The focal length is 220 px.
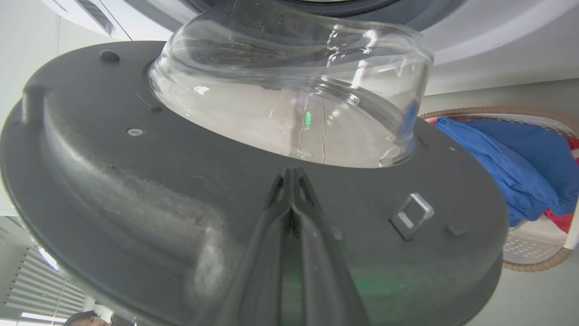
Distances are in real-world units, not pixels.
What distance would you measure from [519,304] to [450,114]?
395mm

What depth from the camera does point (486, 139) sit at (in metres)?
0.366

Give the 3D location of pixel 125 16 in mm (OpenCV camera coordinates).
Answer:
(-253, -226, 340)

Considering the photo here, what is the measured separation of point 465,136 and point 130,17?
59.3cm

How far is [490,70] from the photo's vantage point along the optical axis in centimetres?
36.2

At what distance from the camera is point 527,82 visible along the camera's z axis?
379 mm

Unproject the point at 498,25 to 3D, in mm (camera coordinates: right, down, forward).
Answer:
(251, -160, 249)

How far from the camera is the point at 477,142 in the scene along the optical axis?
0.374m

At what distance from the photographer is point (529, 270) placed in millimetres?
391

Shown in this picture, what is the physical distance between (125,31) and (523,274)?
879mm

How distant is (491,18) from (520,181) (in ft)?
0.836

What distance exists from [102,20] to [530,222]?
2.737 feet

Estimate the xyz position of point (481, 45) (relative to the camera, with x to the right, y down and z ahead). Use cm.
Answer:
(26.2, -15.5, 28.8)

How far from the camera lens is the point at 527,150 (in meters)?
0.339

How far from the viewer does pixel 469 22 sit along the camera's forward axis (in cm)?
26.2

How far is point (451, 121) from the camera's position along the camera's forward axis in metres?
0.398

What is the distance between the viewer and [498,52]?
295 millimetres
